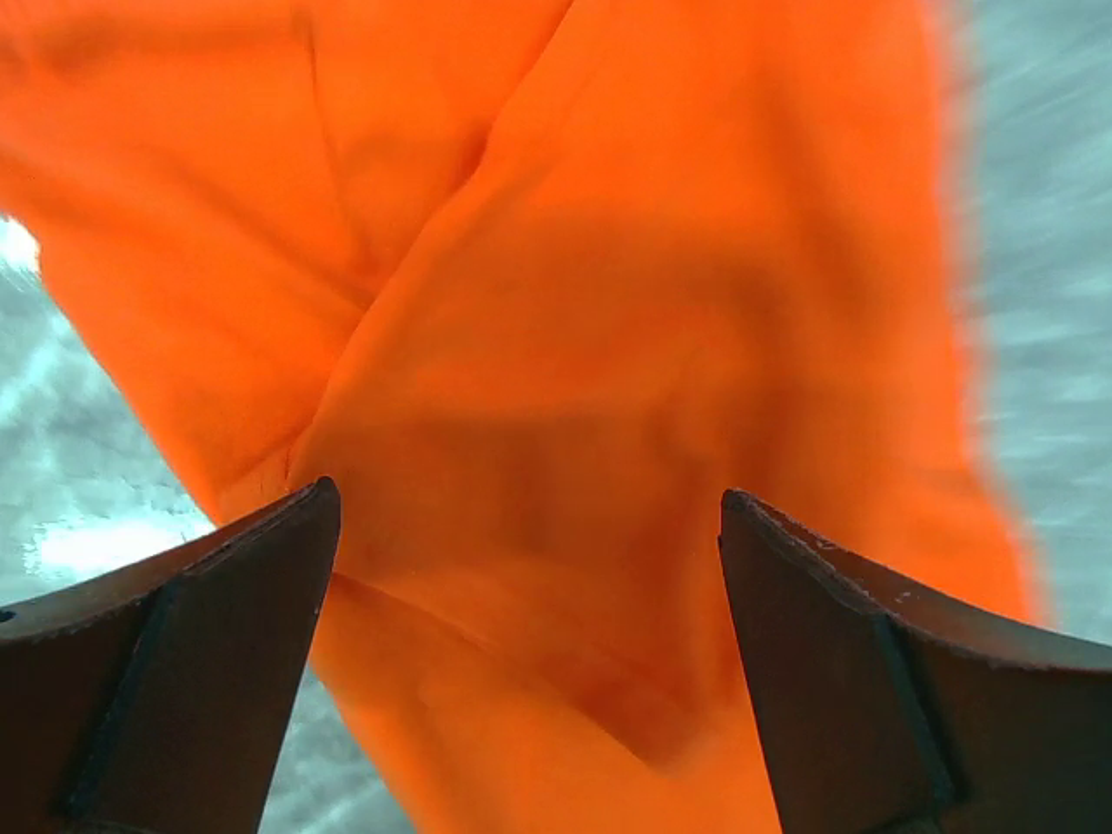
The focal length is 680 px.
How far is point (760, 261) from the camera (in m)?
0.185
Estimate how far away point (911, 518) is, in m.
0.205
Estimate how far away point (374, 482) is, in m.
0.173
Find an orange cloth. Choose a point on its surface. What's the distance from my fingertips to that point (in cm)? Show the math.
Where the fingertips would meet: pixel (526, 502), depth ≈ 14.9 cm
Orange cloth: pixel (546, 273), depth ≈ 17.8 cm
Forward = object depth - fingertip depth = 17.8 - 14.9 = 2.9 cm
Right of the fingertips ≈ 0.4 cm
Down from the fingertips ≈ -5.6 cm
Total distance = √(forward² + right² + down²) = √(2.9² + 0.4² + (-5.6)²) = 6.3 cm
